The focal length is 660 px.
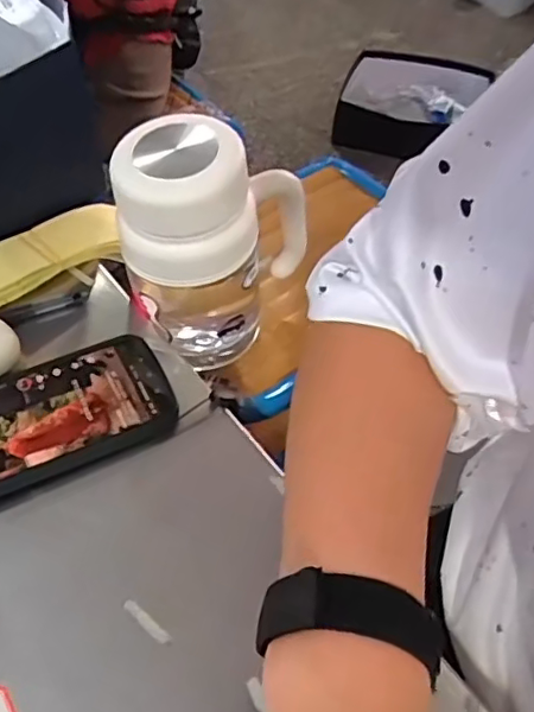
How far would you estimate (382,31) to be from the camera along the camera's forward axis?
5.997 ft

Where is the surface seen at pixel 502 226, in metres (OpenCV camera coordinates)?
(0.085, -0.048, 0.264)

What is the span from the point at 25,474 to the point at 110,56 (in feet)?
1.959

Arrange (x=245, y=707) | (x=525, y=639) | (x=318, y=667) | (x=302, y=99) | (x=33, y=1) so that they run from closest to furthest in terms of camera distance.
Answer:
(x=318, y=667)
(x=245, y=707)
(x=525, y=639)
(x=33, y=1)
(x=302, y=99)

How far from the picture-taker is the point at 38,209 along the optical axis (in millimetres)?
525

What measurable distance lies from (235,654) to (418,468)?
15.0cm

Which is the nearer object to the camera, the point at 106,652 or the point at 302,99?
the point at 106,652

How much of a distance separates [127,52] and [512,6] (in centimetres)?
164.3

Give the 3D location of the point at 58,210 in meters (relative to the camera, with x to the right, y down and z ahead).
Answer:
(-0.177, -0.121, 0.538)

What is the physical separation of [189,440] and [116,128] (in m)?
0.584

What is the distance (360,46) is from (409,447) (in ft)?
5.772

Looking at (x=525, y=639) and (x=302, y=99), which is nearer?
(x=525, y=639)

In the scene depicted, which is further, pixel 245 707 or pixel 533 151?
pixel 245 707

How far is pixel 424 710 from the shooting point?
0.229 meters

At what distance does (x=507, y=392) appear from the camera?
12.05 inches

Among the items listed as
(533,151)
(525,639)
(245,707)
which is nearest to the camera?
(533,151)

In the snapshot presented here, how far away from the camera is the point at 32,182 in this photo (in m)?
0.508

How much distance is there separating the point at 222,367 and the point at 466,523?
0.211 m

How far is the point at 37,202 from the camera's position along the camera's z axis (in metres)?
0.520

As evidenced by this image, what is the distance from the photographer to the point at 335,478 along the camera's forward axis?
0.305m

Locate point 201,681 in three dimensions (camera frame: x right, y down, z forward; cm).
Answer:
(-3.7, 17.4, 34.5)

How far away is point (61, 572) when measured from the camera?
367 mm

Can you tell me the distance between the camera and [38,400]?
1.396 feet
